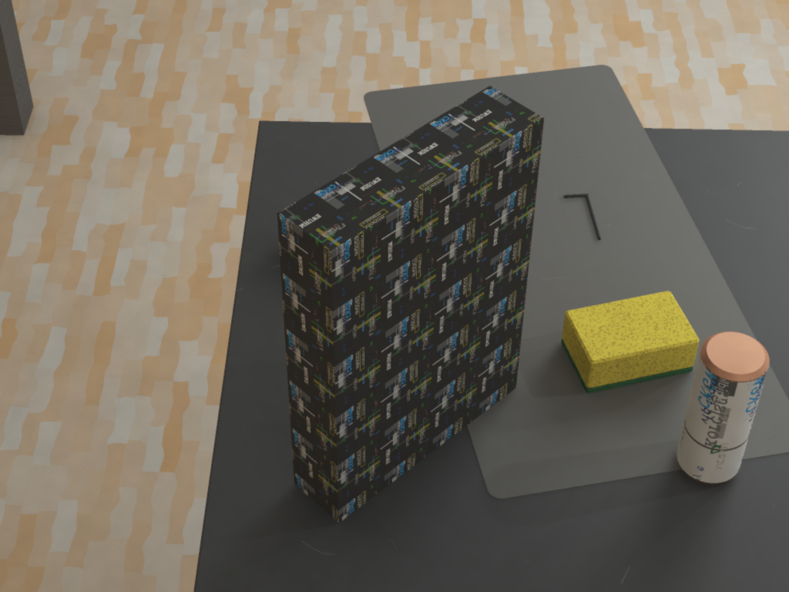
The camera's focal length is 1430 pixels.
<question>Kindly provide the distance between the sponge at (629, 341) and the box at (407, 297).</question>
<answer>0.28 m.</answer>
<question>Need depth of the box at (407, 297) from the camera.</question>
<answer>1.05 m.</answer>
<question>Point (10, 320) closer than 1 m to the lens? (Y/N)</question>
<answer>N.</answer>
